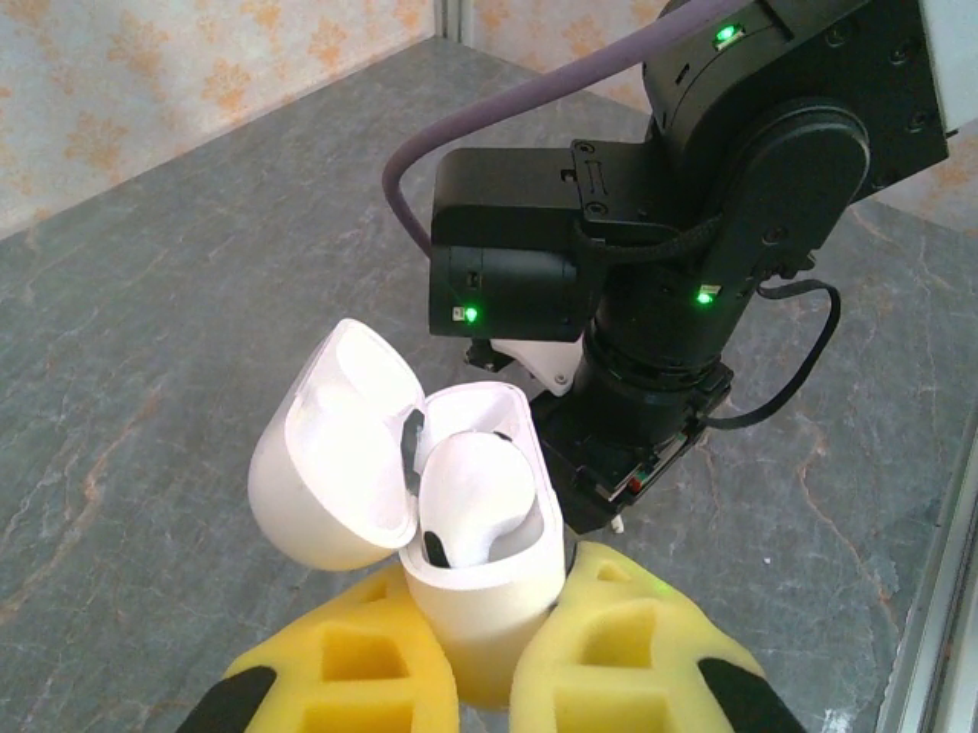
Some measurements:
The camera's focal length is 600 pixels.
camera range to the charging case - 0.066 m.
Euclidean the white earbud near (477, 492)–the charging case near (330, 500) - 0.018 m.
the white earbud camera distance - 0.073 m.
